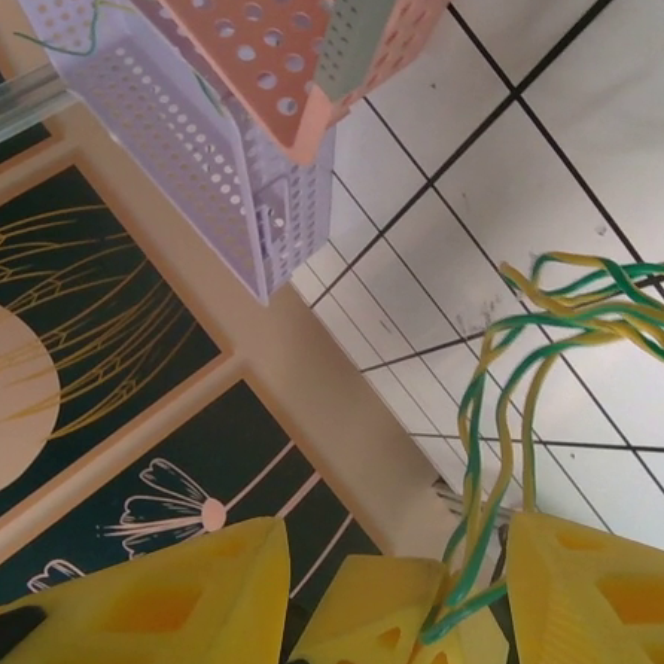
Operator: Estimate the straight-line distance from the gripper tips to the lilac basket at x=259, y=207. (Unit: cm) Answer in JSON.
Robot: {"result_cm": 30.1}
